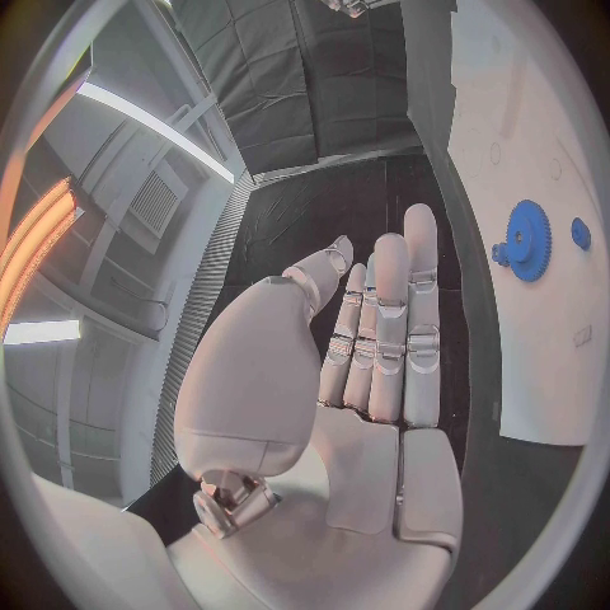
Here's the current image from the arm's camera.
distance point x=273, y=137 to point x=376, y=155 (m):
0.78
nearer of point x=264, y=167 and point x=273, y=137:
point x=273, y=137
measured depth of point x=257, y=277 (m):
1.03
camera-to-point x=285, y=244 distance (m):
1.04
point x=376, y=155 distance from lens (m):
1.04
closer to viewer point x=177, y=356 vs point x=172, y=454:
point x=172, y=454
